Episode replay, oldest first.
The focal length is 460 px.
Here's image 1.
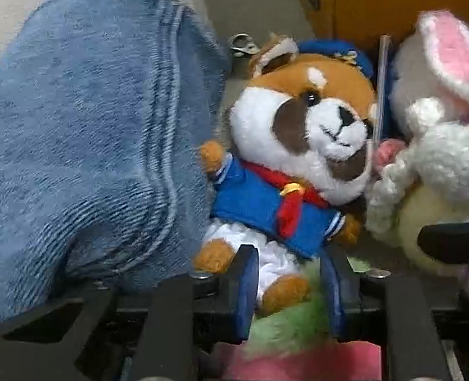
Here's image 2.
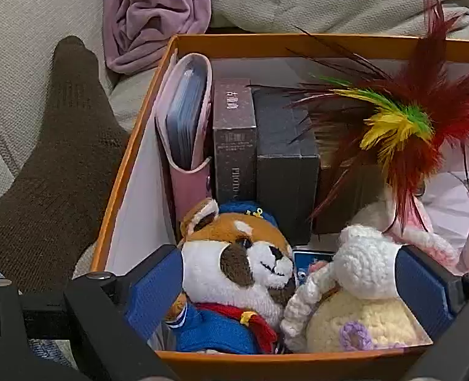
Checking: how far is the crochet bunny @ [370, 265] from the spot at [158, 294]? approximately 5.0 inches
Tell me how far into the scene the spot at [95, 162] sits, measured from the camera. approximately 13.1 inches
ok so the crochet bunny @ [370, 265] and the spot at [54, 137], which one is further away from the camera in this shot the spot at [54, 137]
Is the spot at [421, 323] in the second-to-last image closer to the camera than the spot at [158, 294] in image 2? yes
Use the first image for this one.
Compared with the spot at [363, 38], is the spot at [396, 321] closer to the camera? yes
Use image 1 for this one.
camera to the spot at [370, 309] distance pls approximately 3.8 inches
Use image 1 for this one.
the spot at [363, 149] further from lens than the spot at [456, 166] yes
